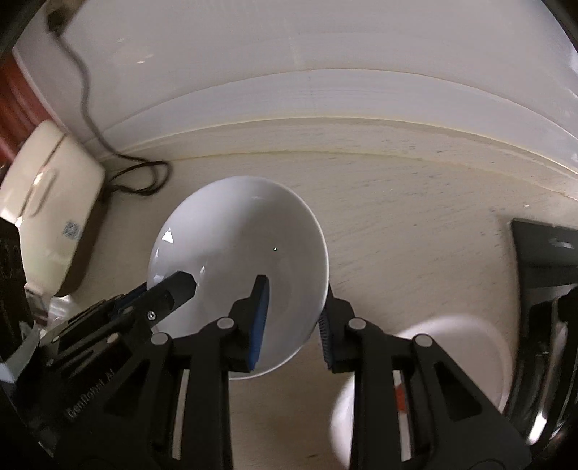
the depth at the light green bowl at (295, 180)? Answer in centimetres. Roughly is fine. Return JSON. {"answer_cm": null}
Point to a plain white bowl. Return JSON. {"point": [238, 253]}
